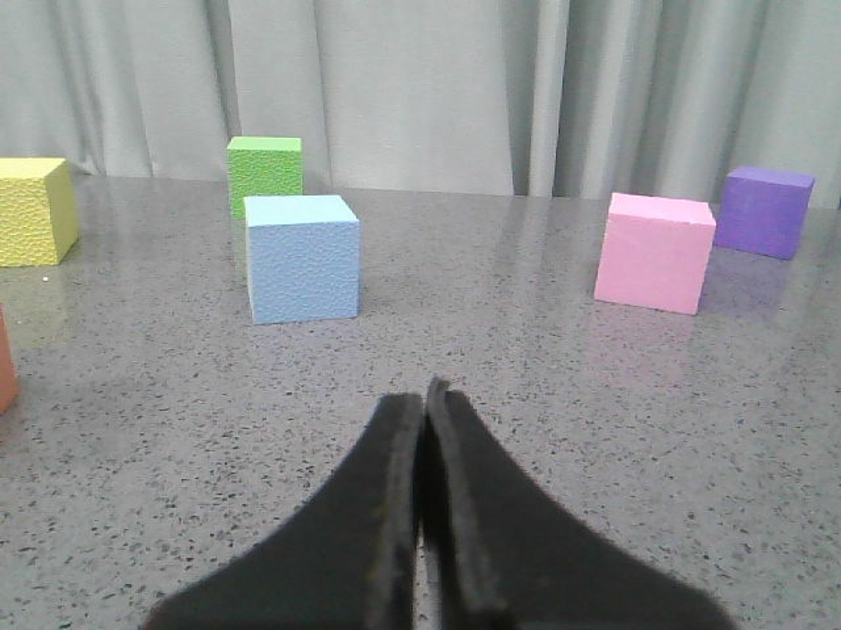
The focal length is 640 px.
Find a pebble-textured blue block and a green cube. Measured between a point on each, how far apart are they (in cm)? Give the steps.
Pebble-textured blue block: at (304, 257), depth ~ 35.9 cm
Green cube: at (264, 175), depth ~ 54.6 cm
Gap across the image ~ 10.3 cm
Depth gap = 54.6 - 35.9 = 18.7 cm
Total distance = sqrt(gap across the image**2 + depth gap**2) = sqrt(10.3**2 + 18.7**2) = 21.3 cm
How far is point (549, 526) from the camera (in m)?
0.07
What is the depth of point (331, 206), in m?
0.39
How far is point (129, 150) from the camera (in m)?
0.68
